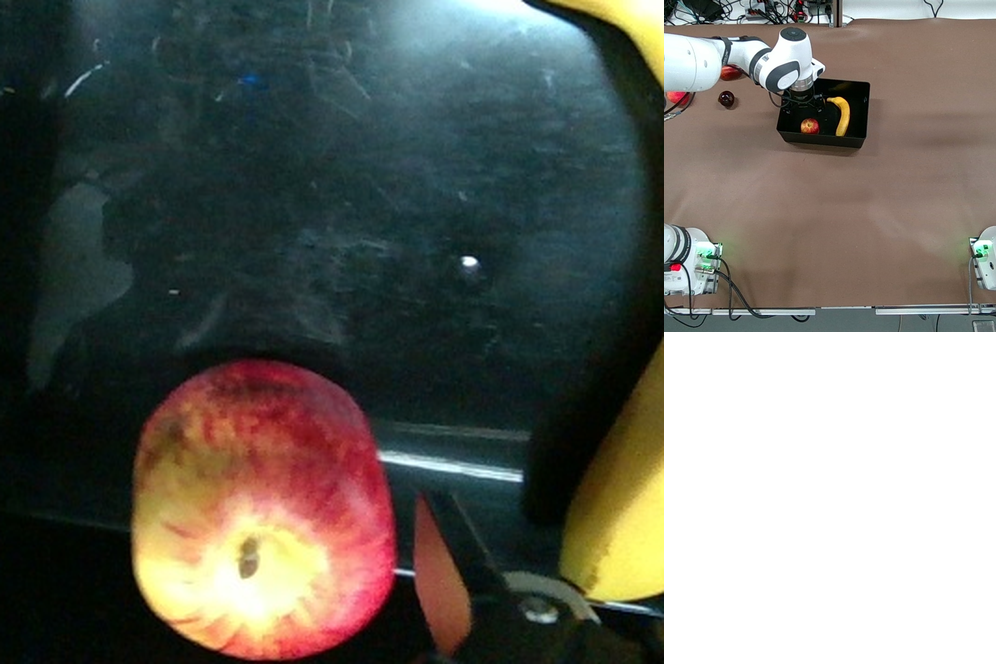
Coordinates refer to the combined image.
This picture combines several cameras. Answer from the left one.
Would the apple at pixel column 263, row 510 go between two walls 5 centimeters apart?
no
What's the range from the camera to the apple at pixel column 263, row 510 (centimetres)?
16.8 centimeters
